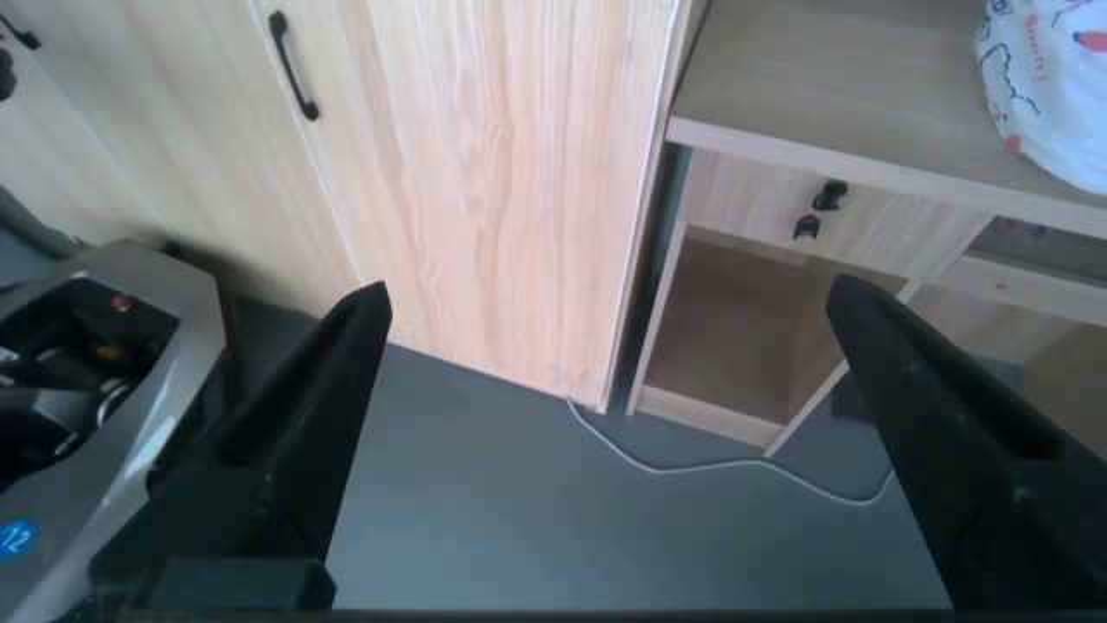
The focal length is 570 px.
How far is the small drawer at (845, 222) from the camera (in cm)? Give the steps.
True size ≈ 28.6 cm
Edge pixels: (686, 186), (964, 249)
Size in the image = √((964 − 686)² + (249 − 186)²) = 285 px
Depth = focal length × true size ÷ size in the image = 570 × 28.6 ÷ 285 = 57.2 cm
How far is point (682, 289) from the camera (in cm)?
113.0
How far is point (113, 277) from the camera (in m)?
1.007
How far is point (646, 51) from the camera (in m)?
0.502
